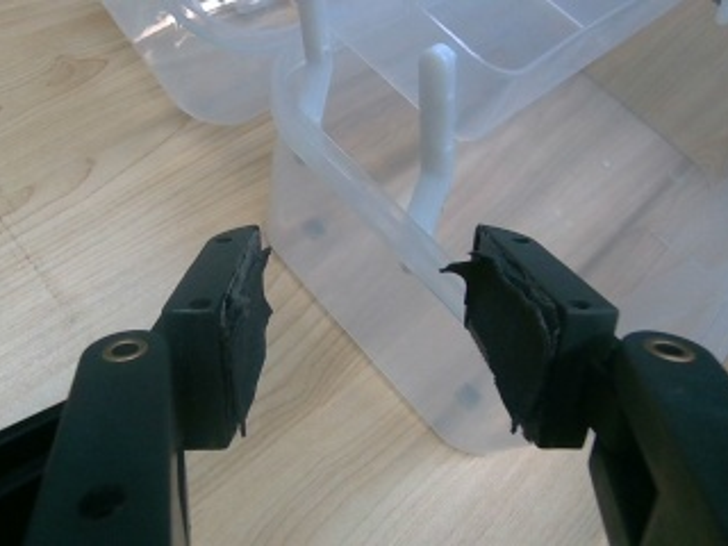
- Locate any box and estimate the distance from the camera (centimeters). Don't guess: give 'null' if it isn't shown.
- column 533, row 137, 35.4 centimetres
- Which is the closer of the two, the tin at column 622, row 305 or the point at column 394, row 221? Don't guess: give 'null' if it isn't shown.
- null
